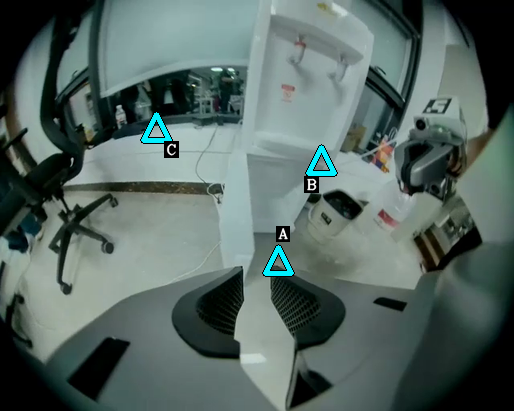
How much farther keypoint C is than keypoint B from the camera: 251 millimeters.
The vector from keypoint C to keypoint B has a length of 985 millimeters.
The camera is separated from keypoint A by 528 millimeters.
